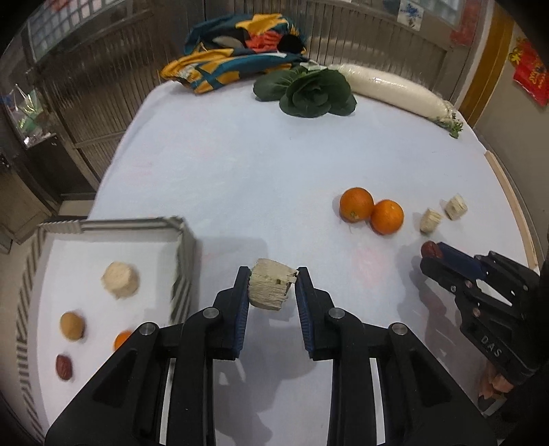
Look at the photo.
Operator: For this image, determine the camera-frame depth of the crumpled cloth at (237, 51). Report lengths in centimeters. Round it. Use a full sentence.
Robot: Along the camera's viewing axis, the crumpled cloth at (237, 51) is 30 cm out.
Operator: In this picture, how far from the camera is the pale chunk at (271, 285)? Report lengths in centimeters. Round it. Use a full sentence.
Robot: From the lens, the pale chunk at (271, 285) is about 11 cm away.
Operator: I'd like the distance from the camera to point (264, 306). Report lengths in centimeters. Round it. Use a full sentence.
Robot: From the lens, point (264, 306) is about 11 cm away.
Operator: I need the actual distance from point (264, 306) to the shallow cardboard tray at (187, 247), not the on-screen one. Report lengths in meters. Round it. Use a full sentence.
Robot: Taking depth into account, point (264, 306) and the shallow cardboard tray at (187, 247) are 0.08 m apart.
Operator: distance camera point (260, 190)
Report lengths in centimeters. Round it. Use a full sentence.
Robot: Along the camera's viewing axis, point (260, 190) is 21 cm out.
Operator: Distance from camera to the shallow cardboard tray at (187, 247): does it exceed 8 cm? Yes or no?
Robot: yes
